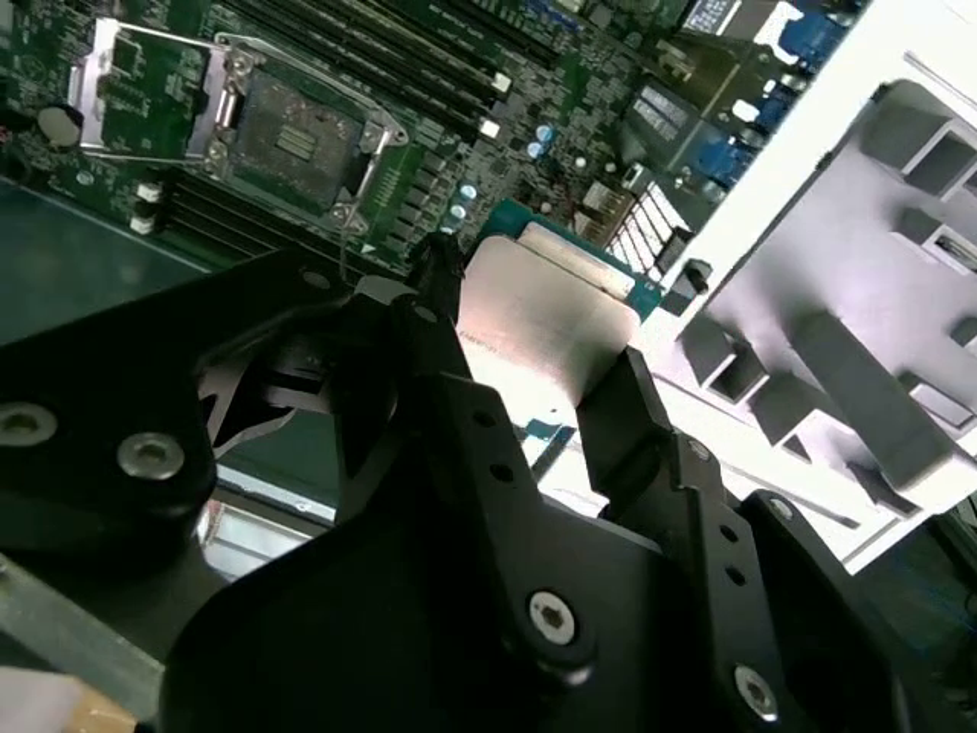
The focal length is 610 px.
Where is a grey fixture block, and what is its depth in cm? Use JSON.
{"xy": [924, 466], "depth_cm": 26.1}
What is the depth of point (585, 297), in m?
0.138
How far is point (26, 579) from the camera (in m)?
0.056
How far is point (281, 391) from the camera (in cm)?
10.2
